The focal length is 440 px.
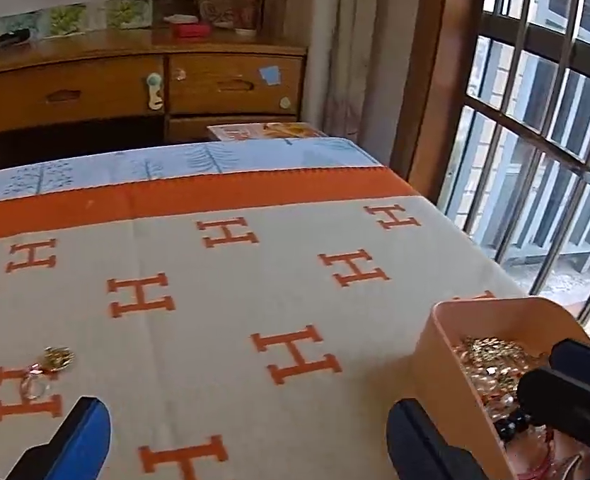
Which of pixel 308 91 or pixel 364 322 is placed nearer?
pixel 364 322

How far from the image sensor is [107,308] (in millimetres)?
283

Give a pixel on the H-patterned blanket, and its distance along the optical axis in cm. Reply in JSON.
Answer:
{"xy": [246, 307], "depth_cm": 30.4}

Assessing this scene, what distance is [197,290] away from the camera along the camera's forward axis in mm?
312

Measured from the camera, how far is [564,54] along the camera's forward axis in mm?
606

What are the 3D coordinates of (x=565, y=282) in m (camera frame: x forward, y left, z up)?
(0.670, -0.488, -0.059)

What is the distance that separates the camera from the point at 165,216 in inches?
15.51

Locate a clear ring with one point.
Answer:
(35, 386)

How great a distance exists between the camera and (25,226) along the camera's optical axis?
356 millimetres

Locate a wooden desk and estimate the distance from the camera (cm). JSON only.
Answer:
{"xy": [90, 88], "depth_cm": 89.4}

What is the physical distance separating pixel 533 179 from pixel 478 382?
0.614 m

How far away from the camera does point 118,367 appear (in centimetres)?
24.2

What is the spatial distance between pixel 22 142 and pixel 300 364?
1015 mm

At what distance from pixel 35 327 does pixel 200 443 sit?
148 millimetres

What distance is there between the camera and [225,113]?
1.039m

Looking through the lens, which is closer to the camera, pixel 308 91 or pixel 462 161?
pixel 462 161

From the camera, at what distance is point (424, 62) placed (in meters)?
0.850

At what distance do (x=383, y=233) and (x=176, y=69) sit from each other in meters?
0.750

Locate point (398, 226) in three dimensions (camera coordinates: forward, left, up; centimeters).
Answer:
(43.2, -10.5, 1.5)

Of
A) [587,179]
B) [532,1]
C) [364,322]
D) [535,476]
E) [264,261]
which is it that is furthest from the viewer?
[532,1]
